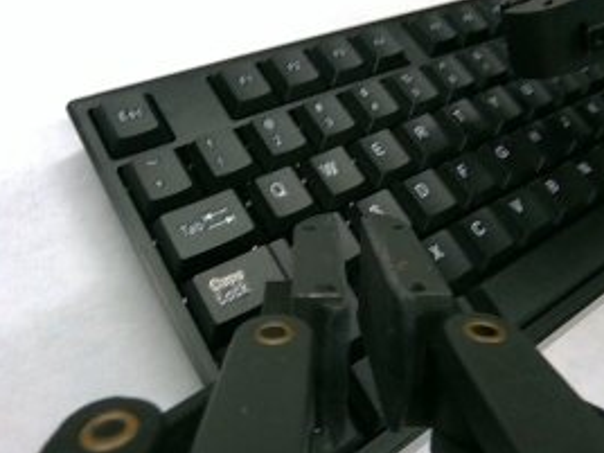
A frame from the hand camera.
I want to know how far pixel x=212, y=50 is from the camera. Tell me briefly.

The depth at pixel x=212, y=50 is 7.5 in.

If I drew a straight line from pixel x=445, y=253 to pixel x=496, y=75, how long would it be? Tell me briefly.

The estimated distance from pixel x=496, y=75 to pixel x=445, y=253 is 3.4 in.

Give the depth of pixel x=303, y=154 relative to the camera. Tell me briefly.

The distance between the lens and pixel x=303, y=154 is 5.9 in.

